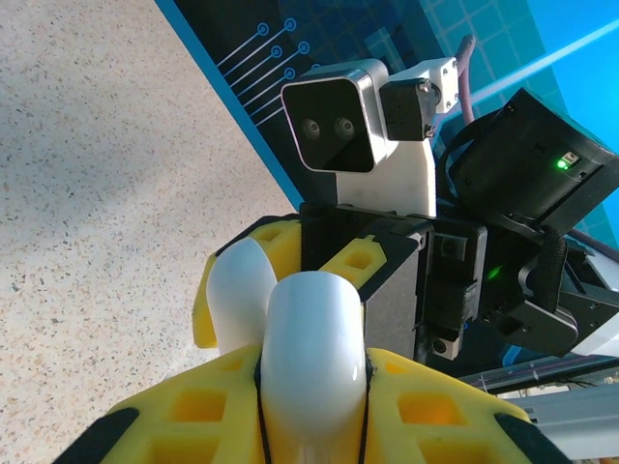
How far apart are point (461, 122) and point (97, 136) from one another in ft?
1.558

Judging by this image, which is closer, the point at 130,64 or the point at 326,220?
the point at 326,220

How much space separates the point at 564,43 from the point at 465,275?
498 mm

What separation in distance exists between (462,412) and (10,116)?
13.78 inches

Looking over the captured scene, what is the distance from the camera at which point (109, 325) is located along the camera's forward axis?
0.912 feet

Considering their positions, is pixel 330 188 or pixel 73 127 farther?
pixel 330 188

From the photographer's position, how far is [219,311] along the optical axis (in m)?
0.100

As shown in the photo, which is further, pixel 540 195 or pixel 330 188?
pixel 330 188

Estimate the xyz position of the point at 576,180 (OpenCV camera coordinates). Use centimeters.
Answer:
(13.1, -2.5, 18.3)

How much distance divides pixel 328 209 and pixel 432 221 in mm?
49

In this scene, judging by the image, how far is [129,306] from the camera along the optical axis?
29.7 centimetres

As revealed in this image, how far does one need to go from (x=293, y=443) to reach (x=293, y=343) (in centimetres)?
1.7

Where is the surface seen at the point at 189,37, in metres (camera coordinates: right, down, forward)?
(-0.181, -0.292, 0.562)

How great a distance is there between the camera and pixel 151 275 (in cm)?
32.7

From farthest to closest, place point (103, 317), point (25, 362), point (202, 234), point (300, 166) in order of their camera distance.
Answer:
point (300, 166) > point (202, 234) > point (103, 317) > point (25, 362)

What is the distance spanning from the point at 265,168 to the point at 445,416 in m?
0.540

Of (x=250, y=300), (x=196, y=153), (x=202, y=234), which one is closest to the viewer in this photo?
(x=250, y=300)

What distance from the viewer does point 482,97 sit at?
0.534m

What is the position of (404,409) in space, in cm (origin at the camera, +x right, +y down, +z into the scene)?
(1.7, 3.2, 6.7)

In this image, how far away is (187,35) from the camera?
1.834 feet

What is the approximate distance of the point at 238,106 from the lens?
23.83 inches

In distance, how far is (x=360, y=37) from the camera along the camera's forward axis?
53.5 cm

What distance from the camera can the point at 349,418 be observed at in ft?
0.215
